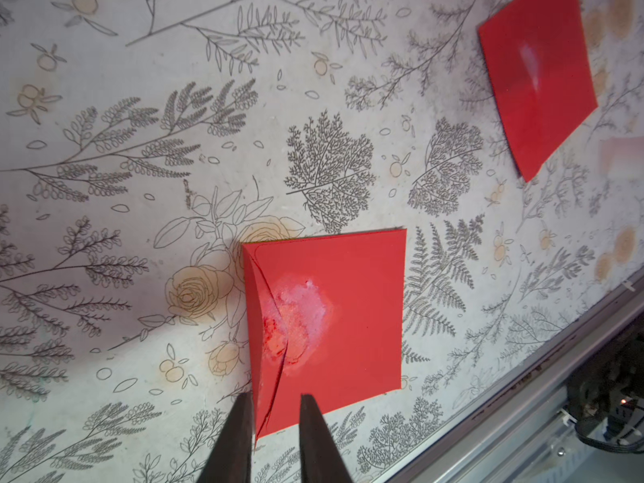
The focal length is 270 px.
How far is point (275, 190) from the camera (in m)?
0.146
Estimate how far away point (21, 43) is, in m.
0.104
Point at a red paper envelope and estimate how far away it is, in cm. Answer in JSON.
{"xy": [323, 285], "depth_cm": 16.0}
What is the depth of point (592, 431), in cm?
27.6
